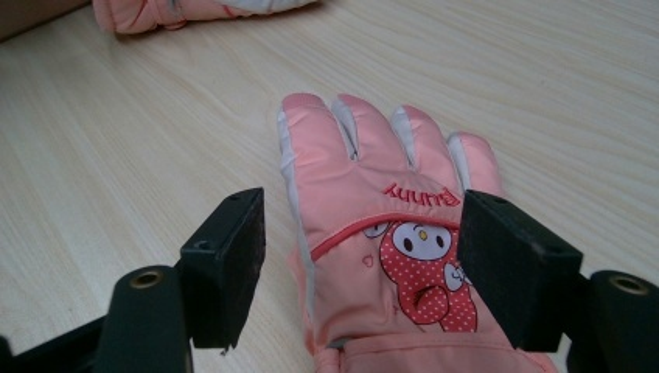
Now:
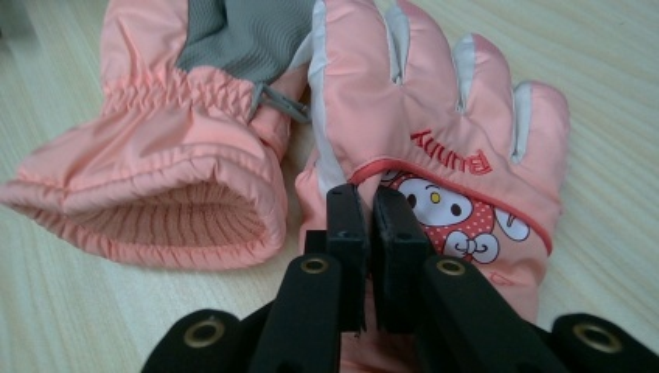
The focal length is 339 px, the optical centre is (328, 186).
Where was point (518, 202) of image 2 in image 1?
hidden
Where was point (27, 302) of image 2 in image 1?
out of view
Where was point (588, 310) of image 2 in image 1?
hidden
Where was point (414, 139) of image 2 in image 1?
[386, 193]
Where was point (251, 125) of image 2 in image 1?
hidden
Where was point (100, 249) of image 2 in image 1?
hidden
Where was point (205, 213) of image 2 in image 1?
hidden
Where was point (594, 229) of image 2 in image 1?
hidden
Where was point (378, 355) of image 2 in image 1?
out of view
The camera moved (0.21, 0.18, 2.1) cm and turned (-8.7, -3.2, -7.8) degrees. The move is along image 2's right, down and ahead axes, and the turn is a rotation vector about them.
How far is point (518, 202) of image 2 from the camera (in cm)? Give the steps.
Same point in image 1: hidden, so can't triangulate
Depth ≈ 10.1 cm
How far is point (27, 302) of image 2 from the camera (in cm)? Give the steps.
Same point in image 1: out of view, so can't triangulate
Depth ≈ 14.1 cm
